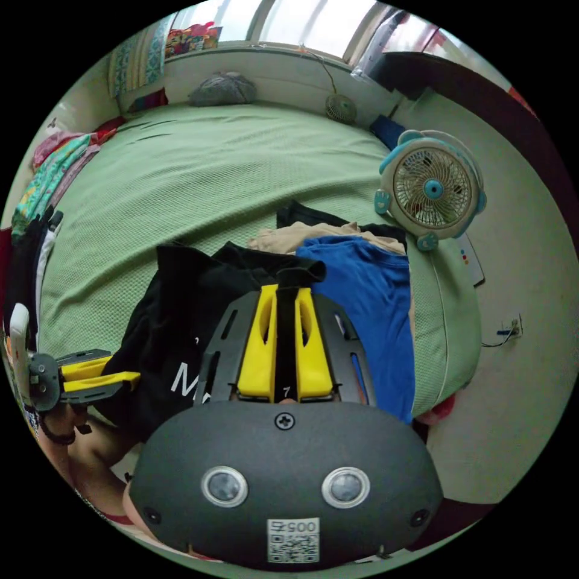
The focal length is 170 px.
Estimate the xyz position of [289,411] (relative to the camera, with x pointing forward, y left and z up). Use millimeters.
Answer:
(48, 0, -39)

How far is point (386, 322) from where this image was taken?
242mm

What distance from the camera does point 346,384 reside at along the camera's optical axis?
61 mm

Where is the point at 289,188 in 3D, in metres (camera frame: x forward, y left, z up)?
(0.306, 0.001, 0.215)

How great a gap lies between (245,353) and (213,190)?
1.205 feet

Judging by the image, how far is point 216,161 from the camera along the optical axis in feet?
1.08

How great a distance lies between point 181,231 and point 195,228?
0.03 metres

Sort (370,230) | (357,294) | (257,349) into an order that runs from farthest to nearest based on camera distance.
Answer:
(370,230) > (357,294) > (257,349)

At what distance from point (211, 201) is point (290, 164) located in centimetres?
24.2

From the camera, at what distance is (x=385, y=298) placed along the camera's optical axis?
24.7 centimetres

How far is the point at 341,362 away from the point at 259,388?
0.121ft

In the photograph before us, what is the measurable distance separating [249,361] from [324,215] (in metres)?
0.30

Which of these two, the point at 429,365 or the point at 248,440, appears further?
the point at 429,365

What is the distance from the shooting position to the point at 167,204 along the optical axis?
269 mm

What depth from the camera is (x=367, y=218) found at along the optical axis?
371mm

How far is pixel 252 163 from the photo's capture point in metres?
0.34

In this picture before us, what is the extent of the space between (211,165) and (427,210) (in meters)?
0.56

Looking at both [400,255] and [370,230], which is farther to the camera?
[370,230]

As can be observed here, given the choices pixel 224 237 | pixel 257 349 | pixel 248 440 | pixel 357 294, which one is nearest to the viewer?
pixel 248 440

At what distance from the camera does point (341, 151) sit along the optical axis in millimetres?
498

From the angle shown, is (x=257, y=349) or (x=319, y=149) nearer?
(x=257, y=349)

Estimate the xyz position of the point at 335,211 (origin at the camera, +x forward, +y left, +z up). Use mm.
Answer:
(338, -100, 182)

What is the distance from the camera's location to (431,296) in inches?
13.21
